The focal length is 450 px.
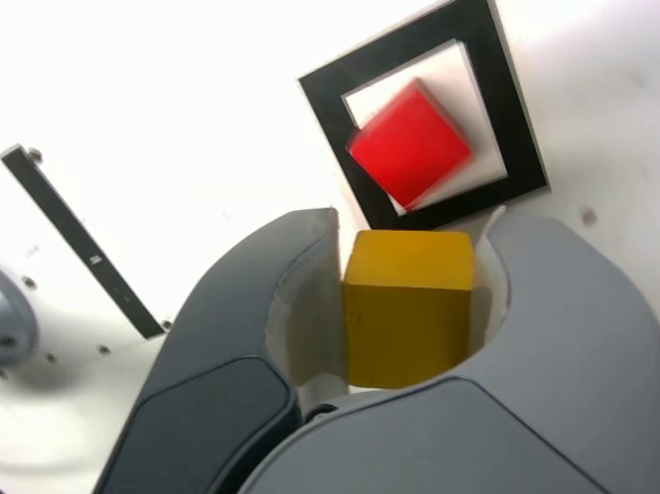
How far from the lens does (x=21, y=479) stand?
44.7 centimetres

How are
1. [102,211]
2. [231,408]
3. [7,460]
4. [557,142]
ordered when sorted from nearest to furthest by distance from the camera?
[231,408] < [557,142] < [102,211] < [7,460]

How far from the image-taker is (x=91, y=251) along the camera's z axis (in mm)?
303

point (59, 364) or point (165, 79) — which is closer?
point (165, 79)

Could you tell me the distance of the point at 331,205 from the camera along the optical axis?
10.26 inches

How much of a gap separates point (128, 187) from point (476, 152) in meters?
0.203

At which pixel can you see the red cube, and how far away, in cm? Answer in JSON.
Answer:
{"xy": [410, 144], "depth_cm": 21.0}

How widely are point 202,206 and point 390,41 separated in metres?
0.141

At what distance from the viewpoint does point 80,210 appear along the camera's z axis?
29.0 centimetres

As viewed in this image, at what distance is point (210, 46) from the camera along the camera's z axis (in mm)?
232

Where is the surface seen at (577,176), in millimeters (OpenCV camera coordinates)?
(128, -36, 232)

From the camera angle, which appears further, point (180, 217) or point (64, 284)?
point (64, 284)

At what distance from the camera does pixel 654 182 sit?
0.228 metres

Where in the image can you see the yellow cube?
[408,306]

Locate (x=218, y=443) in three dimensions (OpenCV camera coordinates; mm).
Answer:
(-16, 28, 63)

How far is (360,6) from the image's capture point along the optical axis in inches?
8.39

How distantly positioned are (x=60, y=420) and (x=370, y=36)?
39.9 centimetres

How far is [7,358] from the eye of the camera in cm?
34.4

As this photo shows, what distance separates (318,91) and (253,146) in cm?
4.8
